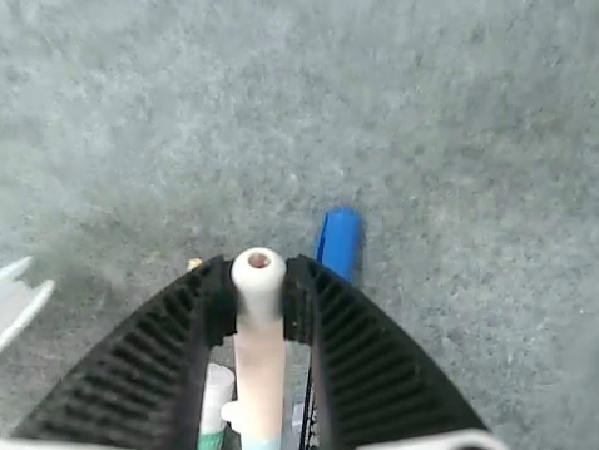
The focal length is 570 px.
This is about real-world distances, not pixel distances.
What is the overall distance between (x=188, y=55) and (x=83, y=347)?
0.430 ft

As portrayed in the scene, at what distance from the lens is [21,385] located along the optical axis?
0.827 feet

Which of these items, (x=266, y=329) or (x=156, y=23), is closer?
(x=266, y=329)

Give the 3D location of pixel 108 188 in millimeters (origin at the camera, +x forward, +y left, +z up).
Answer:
(232, 78, 15)

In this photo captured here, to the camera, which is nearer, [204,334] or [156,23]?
[204,334]

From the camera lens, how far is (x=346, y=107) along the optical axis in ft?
0.707

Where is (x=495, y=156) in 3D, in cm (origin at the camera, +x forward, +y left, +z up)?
(21.3, -7.3, 2.6)

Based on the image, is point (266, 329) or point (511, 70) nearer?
point (266, 329)

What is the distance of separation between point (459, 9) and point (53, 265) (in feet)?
0.626

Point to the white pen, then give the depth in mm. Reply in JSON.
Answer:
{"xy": [260, 339], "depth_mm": 141}

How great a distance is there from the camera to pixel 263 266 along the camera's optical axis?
13.5 centimetres

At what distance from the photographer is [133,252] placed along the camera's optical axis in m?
0.235

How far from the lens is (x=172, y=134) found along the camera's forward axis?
225mm

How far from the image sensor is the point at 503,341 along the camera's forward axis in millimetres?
226

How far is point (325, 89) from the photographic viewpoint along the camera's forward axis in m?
0.215

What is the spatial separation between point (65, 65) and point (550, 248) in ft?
0.661

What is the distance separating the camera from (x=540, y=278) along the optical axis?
220mm

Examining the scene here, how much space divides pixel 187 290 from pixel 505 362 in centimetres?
15.4
